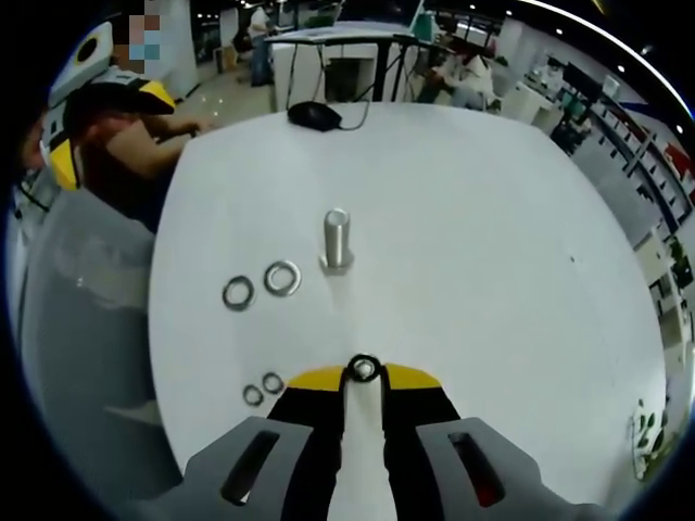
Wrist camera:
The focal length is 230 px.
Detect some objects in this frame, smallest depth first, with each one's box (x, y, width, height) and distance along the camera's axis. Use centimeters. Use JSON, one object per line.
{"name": "silver metal bolt", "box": [321, 208, 33, 67], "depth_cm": 19.9}
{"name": "black computer mouse", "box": [288, 101, 54, 31], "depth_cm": 33.4}

